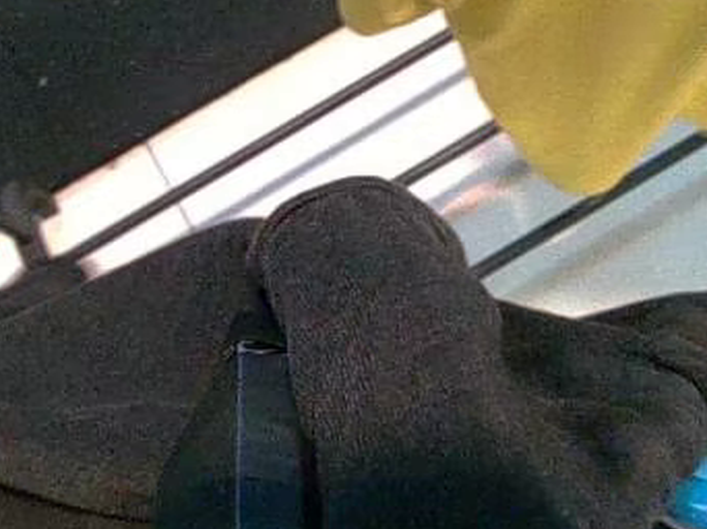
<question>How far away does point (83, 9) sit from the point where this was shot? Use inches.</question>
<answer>36.5</answer>
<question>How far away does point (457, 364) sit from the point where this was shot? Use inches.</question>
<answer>3.5</answer>
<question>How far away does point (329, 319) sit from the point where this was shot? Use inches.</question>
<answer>3.8</answer>
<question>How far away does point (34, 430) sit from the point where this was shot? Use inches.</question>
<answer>5.1</answer>
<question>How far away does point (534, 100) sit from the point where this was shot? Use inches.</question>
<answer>21.3</answer>
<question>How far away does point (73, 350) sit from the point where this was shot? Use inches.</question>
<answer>5.5</answer>
